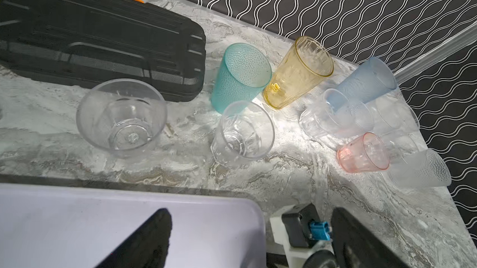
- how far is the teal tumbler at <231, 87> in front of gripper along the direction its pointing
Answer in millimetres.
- Still 199 mm.
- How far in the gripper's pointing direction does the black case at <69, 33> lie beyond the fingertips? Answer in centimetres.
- That'd be 19.4 cm.
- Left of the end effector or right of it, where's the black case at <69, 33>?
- That's left.
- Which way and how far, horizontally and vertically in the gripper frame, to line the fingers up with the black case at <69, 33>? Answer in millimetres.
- Move 233 mm to the left and 61 mm up.
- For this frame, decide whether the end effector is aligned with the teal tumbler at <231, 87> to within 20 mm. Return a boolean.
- false
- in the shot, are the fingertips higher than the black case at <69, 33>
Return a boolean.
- False.
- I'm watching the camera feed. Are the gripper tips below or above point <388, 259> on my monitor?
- The gripper tips appear above point <388, 259> in the image.
